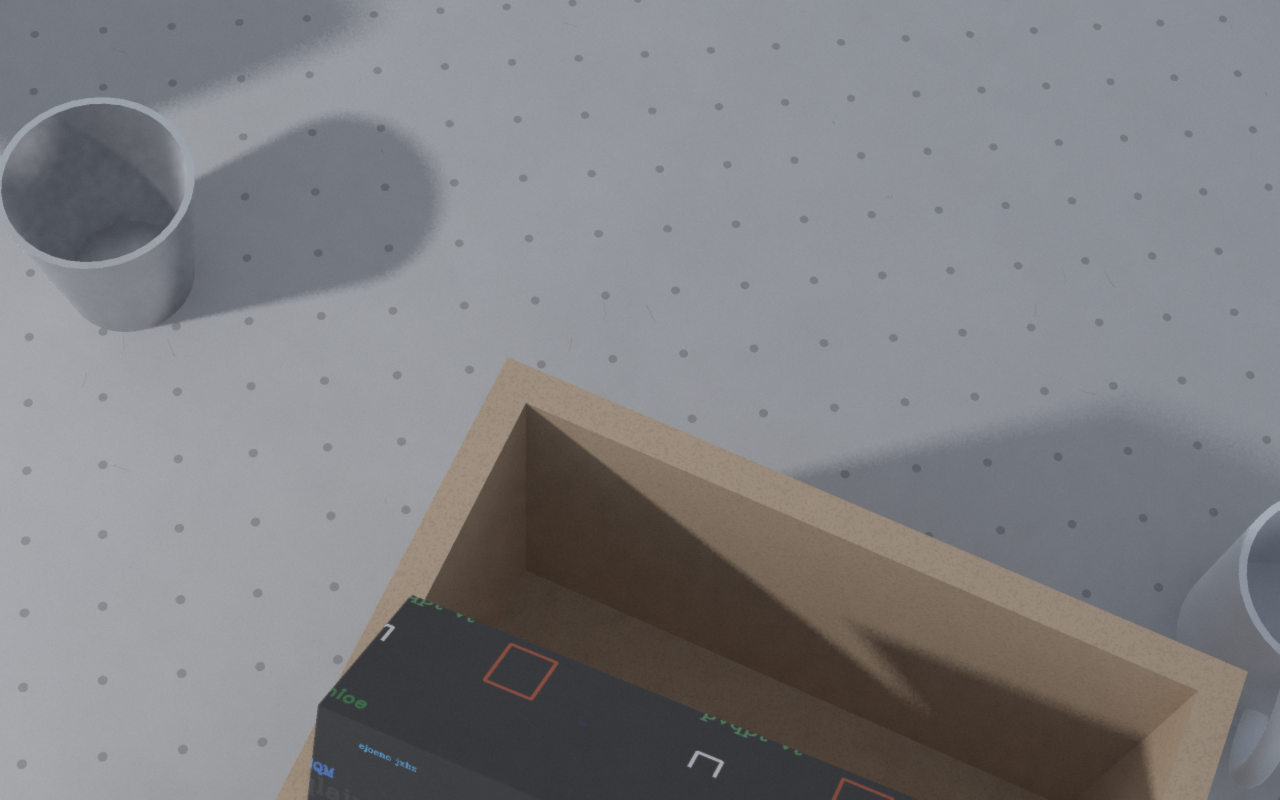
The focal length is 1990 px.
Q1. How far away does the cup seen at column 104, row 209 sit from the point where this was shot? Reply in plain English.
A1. About 0.853 m.

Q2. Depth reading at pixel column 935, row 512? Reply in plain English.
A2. 0.832 m, roughly.

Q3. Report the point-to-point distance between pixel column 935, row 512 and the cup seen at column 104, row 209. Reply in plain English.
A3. 0.377 m or so.

